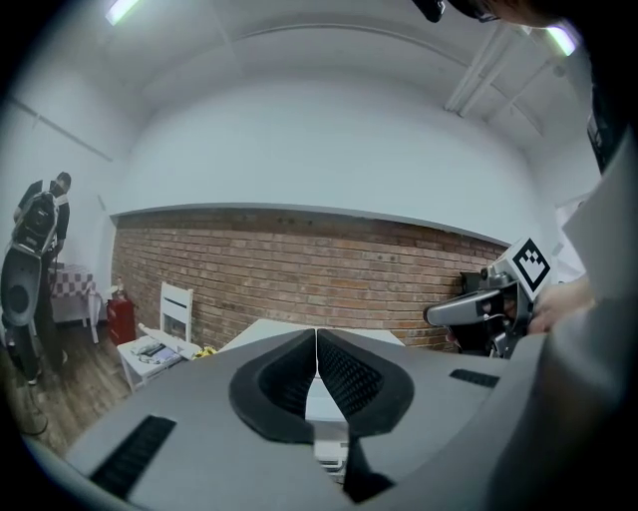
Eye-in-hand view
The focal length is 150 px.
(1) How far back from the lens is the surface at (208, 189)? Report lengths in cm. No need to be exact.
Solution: Close to 80 cm.
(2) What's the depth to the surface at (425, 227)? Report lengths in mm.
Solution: Around 880 mm.
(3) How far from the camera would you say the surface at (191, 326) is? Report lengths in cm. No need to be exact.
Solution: The camera is 87 cm from the surface at (191, 326).
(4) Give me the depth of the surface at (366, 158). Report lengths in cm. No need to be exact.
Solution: Close to 78 cm.
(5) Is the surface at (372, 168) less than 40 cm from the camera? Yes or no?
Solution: No.
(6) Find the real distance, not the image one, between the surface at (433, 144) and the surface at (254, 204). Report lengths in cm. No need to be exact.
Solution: It's about 132 cm.
